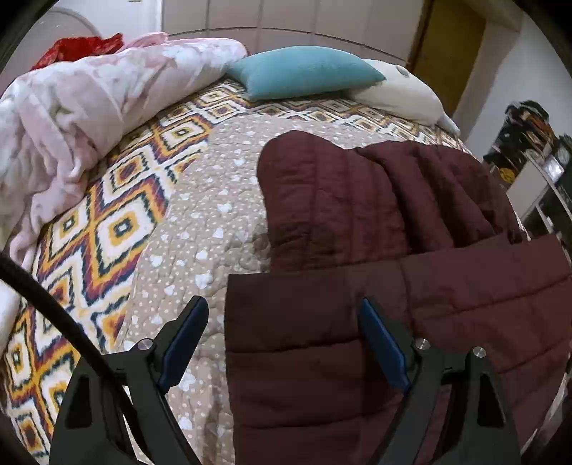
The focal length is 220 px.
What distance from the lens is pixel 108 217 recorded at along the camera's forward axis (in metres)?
0.226

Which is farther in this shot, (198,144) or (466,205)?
(198,144)

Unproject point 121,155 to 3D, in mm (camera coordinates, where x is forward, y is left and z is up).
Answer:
(312, 313, 161)

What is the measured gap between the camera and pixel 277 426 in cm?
8.9

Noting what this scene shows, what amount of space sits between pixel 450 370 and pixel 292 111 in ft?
1.821

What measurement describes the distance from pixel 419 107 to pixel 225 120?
63.0cm

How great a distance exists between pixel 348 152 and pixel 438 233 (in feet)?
0.398

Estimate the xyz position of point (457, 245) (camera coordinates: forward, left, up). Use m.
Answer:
(0.153, -0.156, -0.006)

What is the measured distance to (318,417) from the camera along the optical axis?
90 mm

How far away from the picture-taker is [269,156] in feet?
0.616

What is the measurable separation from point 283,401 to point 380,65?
85.6 cm

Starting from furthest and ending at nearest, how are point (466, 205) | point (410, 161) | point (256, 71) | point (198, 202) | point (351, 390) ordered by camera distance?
point (256, 71) > point (198, 202) > point (410, 161) > point (466, 205) > point (351, 390)

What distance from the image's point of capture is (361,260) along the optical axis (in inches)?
6.39

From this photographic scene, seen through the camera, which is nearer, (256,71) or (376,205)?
(376,205)

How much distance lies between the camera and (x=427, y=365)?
5.5 cm

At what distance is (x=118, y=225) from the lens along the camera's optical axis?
221 millimetres

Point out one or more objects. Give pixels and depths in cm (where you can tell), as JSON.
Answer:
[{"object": "dark maroon quilted jacket", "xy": [375, 222], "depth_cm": 18.4}, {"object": "teal pillow", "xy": [304, 72], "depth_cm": 44.4}, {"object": "pink-white duvet", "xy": [72, 118]}]

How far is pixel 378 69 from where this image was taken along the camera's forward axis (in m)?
0.506
